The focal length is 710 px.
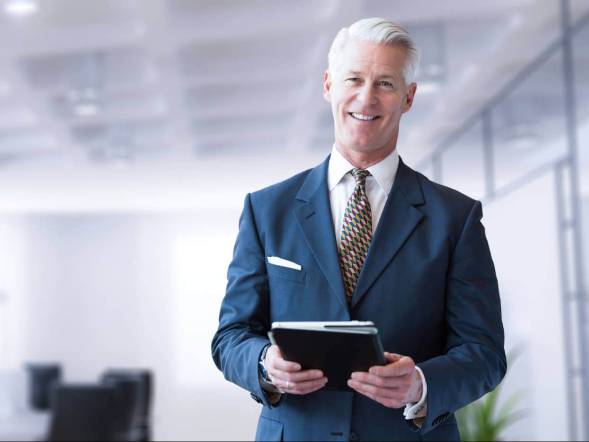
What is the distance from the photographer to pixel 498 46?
481 centimetres

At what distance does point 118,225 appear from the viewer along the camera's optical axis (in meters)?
11.5

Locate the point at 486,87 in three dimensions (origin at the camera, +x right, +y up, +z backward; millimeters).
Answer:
(1594, 1102, -5847)

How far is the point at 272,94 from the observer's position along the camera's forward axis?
20.7 ft

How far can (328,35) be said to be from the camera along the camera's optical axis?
467 centimetres

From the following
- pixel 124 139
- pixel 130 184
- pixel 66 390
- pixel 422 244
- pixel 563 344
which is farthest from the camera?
pixel 130 184

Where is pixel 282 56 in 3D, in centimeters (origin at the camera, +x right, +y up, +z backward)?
(-9, 123, -529)

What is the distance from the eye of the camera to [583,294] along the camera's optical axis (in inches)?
145

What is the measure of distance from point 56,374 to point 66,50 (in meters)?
5.51

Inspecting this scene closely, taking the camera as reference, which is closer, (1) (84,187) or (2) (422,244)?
(2) (422,244)

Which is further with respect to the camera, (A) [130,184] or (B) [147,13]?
(A) [130,184]

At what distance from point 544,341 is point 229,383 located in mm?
7403

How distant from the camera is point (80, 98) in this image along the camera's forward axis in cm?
539

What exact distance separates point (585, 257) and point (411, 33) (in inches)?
72.8

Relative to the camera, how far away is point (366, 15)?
427 centimetres

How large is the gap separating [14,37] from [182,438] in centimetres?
728

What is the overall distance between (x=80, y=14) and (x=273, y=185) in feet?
12.0

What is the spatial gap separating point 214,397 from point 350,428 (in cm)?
1031

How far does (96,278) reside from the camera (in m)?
11.3

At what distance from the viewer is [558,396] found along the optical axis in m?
4.04

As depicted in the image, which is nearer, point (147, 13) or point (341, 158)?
point (341, 158)

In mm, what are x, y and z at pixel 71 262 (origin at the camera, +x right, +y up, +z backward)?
(-3581, -661, -11381)

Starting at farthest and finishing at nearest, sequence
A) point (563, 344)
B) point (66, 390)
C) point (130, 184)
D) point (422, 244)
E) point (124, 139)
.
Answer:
point (130, 184), point (124, 139), point (66, 390), point (563, 344), point (422, 244)
